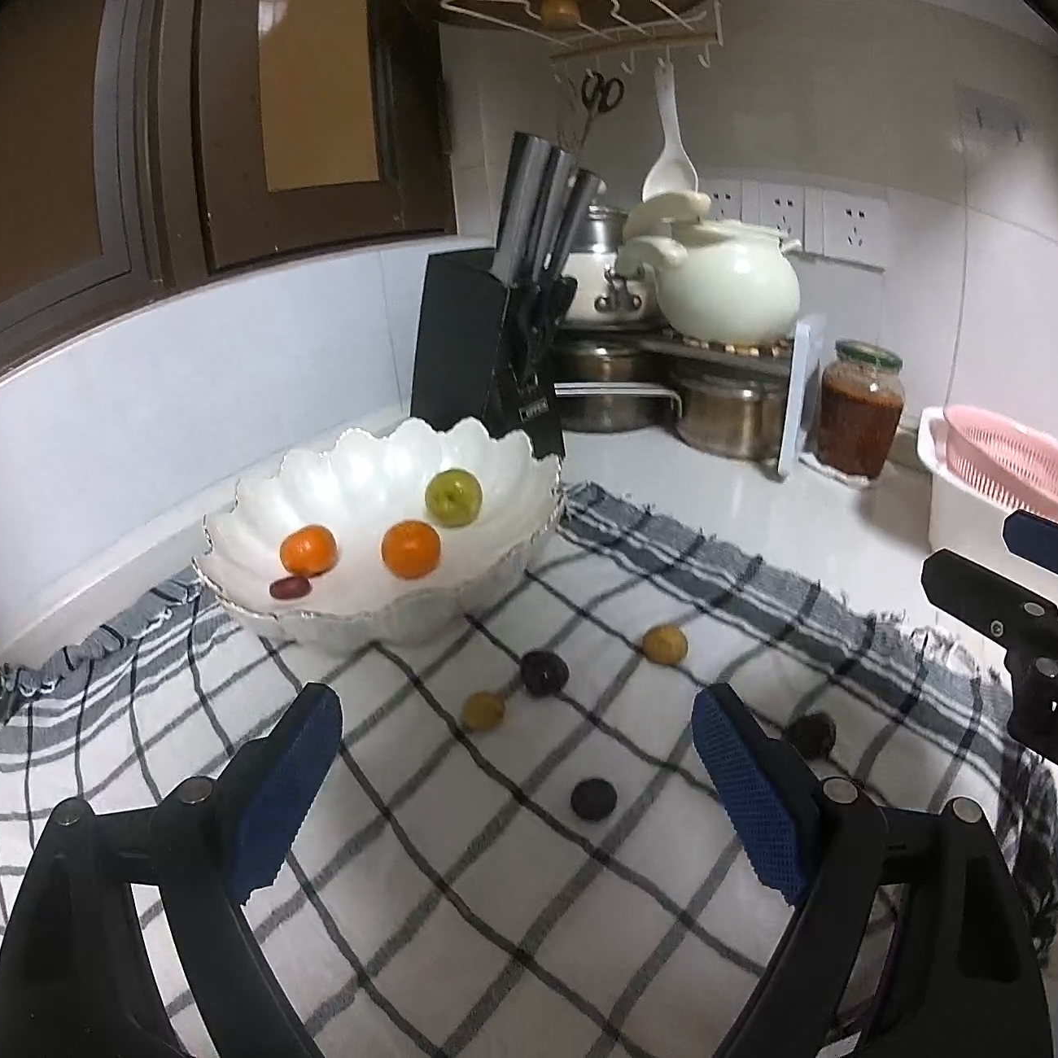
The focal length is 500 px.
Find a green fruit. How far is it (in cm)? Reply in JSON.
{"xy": [453, 497], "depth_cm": 40.3}
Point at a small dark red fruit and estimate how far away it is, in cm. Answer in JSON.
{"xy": [288, 588], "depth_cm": 35.2}
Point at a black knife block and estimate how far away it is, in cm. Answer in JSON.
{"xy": [490, 359], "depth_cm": 42.4}
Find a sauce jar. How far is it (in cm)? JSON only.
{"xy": [859, 416], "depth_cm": 43.0}
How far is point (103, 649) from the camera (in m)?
0.315
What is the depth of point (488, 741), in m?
0.260
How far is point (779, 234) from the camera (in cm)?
36.7
